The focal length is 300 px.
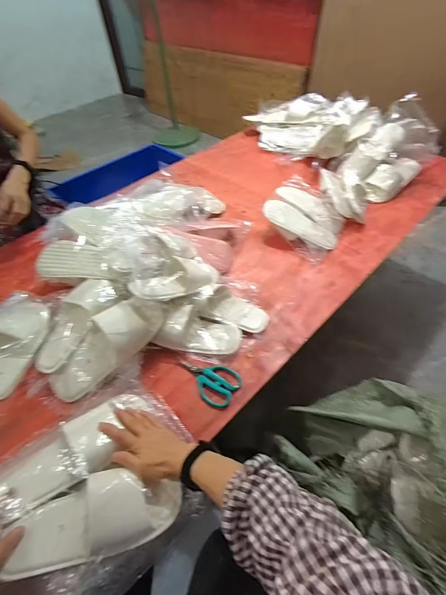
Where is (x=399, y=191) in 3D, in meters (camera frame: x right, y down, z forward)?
(0.617, -0.370, 1.049)

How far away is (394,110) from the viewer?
1.014m

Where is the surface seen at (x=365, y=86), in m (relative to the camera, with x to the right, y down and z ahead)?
(0.874, -1.293, 1.838)

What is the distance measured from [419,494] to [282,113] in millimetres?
1373

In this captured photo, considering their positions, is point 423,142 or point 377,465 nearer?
point 377,465

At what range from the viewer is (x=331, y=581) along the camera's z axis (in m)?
0.222

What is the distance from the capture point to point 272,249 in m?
0.885

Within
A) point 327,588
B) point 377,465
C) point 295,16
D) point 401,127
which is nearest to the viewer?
point 327,588

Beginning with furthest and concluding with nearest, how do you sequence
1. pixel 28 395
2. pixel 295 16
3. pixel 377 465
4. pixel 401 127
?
pixel 295 16
pixel 401 127
pixel 377 465
pixel 28 395

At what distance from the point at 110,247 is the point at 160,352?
28.2 centimetres

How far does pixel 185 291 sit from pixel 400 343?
104.8cm

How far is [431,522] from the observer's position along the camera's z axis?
21.90 inches

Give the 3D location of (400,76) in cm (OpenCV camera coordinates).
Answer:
(101.7, -126.6, 172.1)

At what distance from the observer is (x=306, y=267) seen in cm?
83.5

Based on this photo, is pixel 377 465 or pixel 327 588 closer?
pixel 327 588

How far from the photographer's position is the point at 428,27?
4.904 ft

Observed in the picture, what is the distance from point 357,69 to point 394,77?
21.7cm

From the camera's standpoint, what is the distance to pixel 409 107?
100.7cm

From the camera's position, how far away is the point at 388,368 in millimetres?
1230

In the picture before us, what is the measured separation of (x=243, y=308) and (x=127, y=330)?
27.4 cm

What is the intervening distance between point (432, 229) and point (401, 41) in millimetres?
1022

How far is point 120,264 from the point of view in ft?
2.206

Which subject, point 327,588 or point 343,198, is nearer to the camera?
point 327,588
